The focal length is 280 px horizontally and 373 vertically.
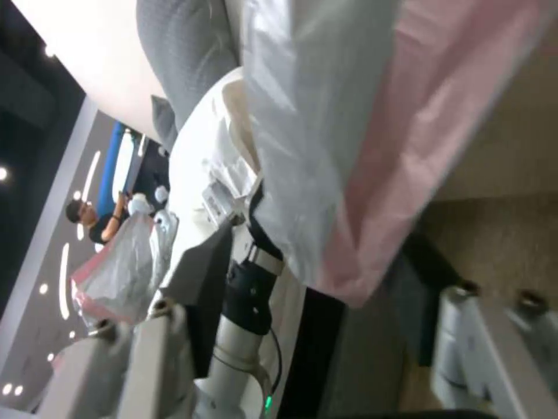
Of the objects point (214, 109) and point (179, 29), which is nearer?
point (214, 109)

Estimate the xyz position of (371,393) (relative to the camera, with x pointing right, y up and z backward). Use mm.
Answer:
(181, -268, -544)

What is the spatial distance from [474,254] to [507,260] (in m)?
0.064

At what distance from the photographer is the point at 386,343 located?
59.0 cm

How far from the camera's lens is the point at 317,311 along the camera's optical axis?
546 millimetres

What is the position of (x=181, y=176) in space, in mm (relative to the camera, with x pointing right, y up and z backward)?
(-165, 43, -474)

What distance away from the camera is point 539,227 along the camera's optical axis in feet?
1.586

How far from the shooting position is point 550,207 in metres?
0.475

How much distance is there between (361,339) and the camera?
564 mm

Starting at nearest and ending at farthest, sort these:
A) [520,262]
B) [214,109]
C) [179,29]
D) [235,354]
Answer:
[235,354] < [214,109] < [520,262] < [179,29]

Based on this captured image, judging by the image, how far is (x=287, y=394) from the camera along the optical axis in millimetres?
516

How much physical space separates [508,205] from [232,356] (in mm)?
574

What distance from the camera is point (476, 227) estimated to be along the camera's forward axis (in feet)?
1.921

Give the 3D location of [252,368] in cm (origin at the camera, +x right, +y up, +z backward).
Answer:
(-2.6, -11.5, -27.1)

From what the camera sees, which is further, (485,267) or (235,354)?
(485,267)

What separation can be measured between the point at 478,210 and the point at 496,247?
74 mm

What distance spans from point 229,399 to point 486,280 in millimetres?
535

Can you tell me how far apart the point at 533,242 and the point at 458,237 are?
0.468 feet

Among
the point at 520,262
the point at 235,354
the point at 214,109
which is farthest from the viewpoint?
the point at 520,262

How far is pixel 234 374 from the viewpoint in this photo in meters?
0.260

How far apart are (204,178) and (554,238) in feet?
1.908

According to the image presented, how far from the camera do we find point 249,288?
27.2 centimetres
